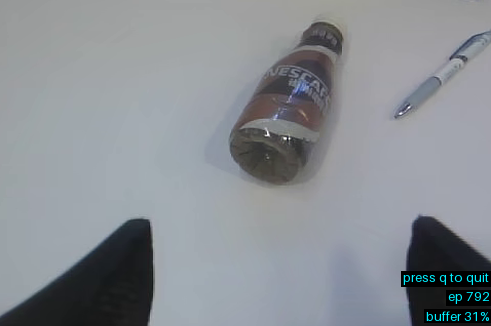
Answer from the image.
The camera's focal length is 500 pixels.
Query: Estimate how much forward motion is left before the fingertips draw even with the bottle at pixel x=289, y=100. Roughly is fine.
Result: approx. 23 centimeters
